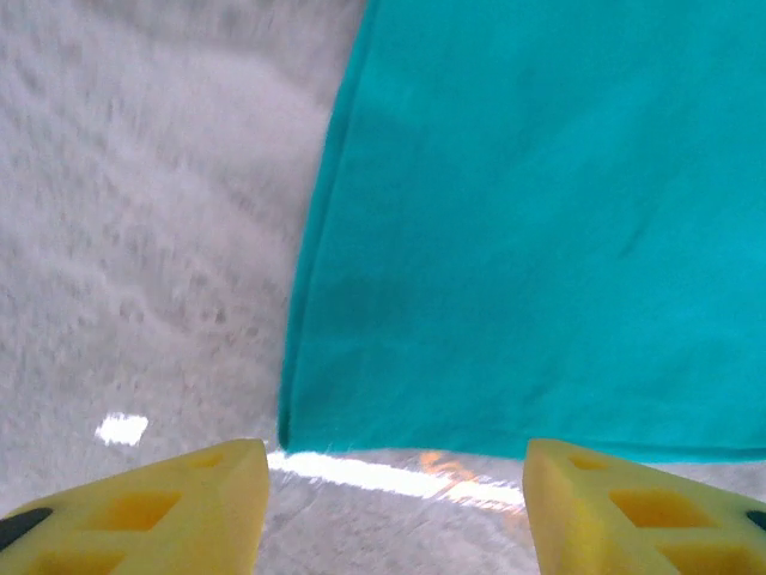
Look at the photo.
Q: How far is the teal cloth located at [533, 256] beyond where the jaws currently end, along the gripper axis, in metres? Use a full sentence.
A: Along the tool axis, the teal cloth located at [533, 256] sits beyond the tool tip by 0.05 metres.
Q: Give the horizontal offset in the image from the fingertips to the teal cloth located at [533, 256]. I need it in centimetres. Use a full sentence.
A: The left/right displacement of the teal cloth located at [533, 256] relative to the tool tip is 4 centimetres to the right.
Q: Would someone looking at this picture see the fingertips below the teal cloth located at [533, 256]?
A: Yes.
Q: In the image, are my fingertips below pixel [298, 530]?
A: No.
